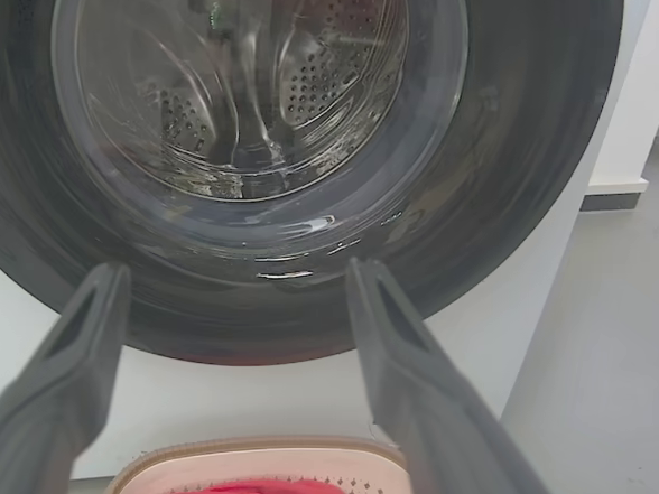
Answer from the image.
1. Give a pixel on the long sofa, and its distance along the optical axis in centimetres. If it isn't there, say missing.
missing
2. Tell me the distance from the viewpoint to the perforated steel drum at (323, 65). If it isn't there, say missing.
Close to 44.3 centimetres.
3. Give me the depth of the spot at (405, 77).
Close to 45.4 centimetres.
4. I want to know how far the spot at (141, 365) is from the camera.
Roughly 52.0 centimetres from the viewpoint.
